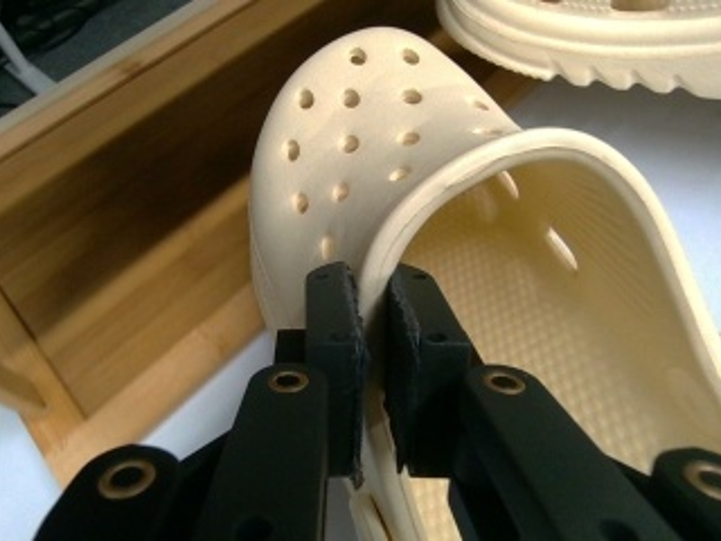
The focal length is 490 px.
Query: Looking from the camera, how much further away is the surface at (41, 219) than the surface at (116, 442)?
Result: about 6.7 cm
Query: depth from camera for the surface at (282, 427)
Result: about 6.0 cm
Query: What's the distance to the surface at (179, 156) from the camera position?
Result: about 27.3 cm
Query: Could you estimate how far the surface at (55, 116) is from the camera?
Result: about 29.6 cm
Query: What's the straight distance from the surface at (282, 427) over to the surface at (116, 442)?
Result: about 16.3 cm
